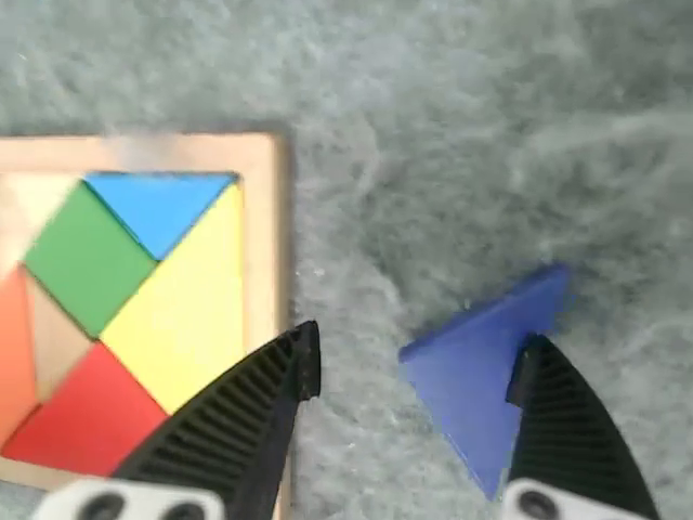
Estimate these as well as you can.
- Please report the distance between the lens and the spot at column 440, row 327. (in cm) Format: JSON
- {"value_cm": 14.6}
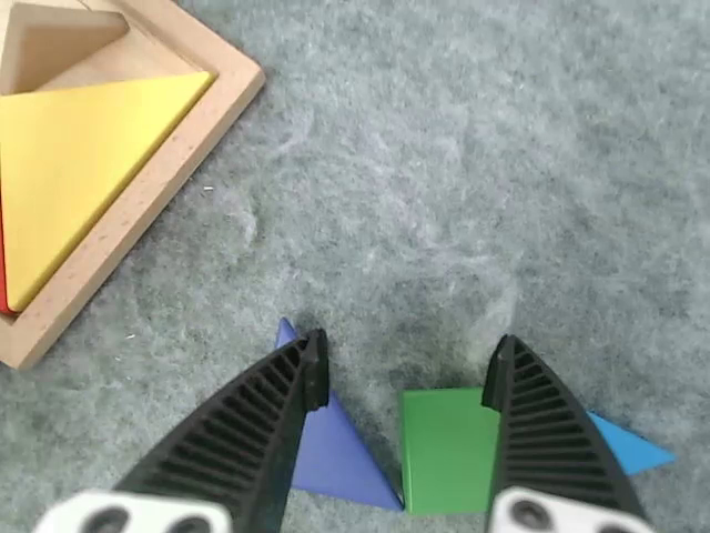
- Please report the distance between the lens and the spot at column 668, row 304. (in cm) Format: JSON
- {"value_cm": 17.3}
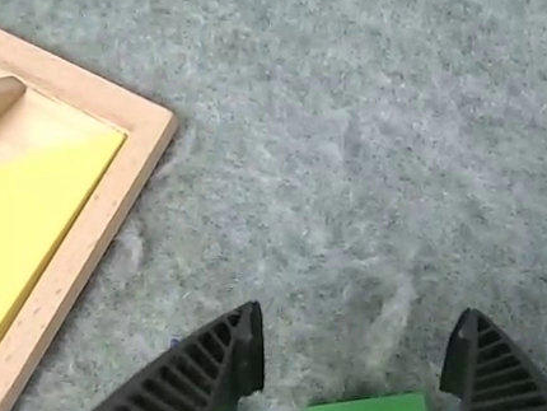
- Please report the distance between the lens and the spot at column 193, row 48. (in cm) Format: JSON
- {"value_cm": 21.7}
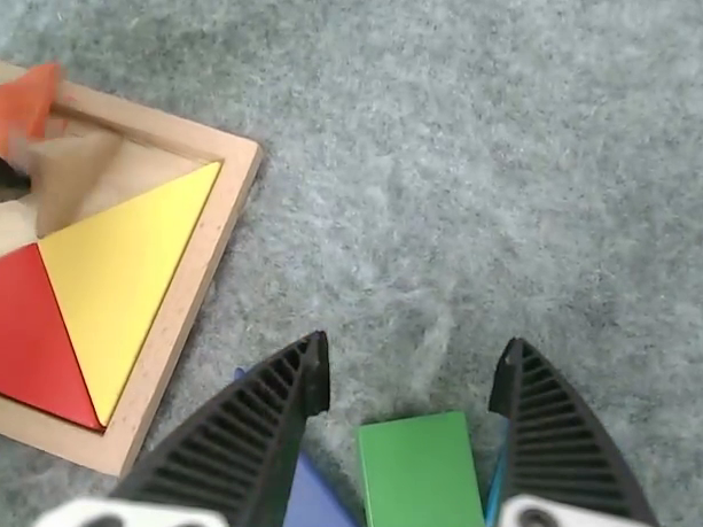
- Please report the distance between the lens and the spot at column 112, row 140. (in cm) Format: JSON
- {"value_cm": 20.7}
